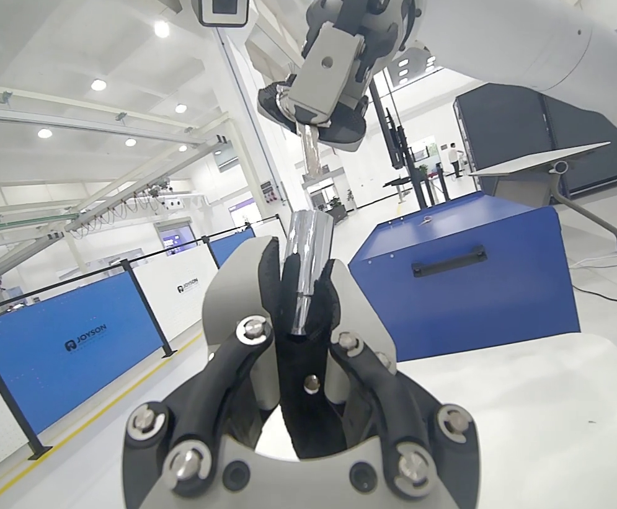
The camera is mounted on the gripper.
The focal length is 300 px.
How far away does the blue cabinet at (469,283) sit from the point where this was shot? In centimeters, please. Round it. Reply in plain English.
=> Looking through the camera, the blue cabinet at (469,283) is about 58 centimeters away.
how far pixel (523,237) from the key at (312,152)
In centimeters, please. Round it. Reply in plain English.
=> The straight-line distance between pixel (523,237) and the key at (312,152) is 56 centimeters.
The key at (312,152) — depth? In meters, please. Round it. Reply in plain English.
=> The depth of the key at (312,152) is 0.15 meters.
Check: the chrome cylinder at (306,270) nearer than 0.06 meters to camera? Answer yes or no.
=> No.
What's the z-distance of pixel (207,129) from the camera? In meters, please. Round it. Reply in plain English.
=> The range from the camera to pixel (207,129) is 6.16 meters.
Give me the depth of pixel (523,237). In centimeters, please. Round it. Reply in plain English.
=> Seen from the camera, pixel (523,237) lies at a depth of 54 centimeters.
